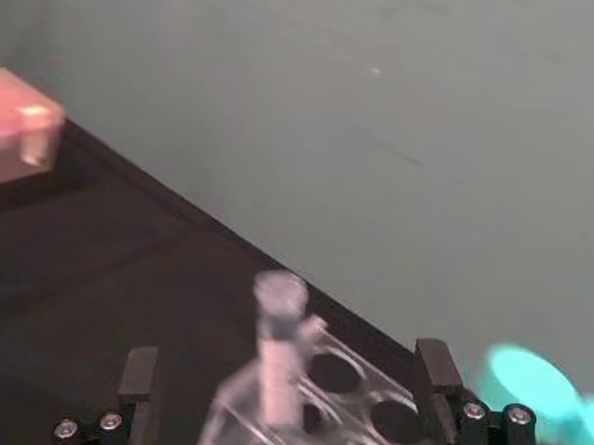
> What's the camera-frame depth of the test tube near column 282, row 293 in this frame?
Maybe 10 inches.
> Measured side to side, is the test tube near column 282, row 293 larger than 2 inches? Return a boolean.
False
